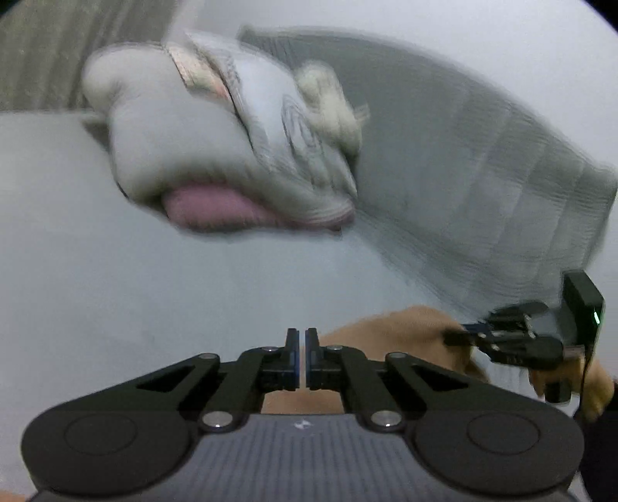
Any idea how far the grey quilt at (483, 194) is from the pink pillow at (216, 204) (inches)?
25.2
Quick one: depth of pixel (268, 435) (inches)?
2.1
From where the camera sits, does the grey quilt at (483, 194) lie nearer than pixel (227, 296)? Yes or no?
no
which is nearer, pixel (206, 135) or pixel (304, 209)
pixel (206, 135)
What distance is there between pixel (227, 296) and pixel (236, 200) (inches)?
8.2
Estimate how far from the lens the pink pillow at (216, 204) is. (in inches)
19.2
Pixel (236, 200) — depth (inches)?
20.4
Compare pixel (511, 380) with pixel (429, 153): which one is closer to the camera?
pixel (511, 380)
